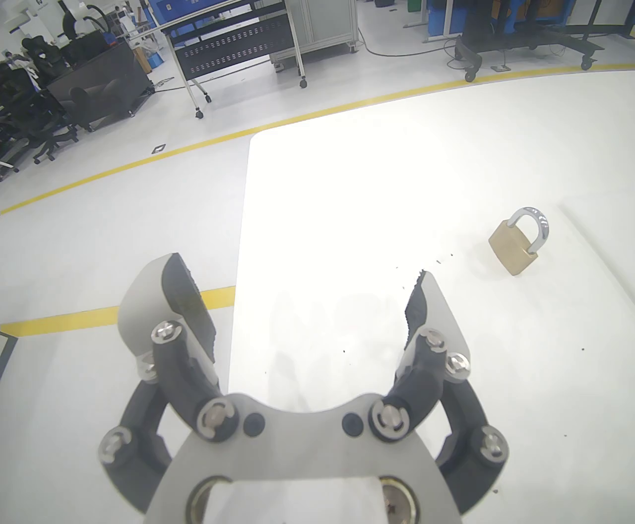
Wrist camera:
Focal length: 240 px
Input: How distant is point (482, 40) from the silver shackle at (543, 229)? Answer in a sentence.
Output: It's about 2.6 m.
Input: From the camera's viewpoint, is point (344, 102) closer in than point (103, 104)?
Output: yes
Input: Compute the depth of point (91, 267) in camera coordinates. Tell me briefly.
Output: Around 1.4 m.
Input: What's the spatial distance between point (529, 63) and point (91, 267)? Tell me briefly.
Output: Somewhere around 3.6 m.
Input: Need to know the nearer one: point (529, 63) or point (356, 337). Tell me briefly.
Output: Going with point (356, 337).
